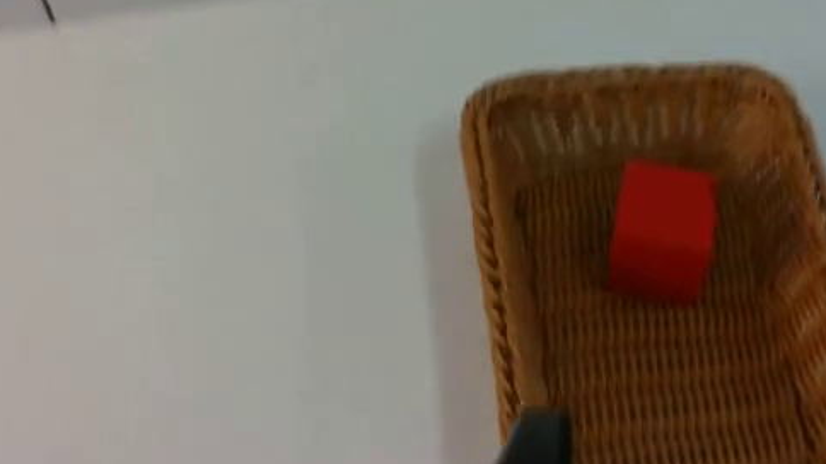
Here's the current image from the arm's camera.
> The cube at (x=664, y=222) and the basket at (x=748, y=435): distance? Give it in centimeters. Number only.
11.1
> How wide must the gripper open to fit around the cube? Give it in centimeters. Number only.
4.9
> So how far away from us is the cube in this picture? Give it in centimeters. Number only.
51.6
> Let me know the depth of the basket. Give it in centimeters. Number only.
50.9
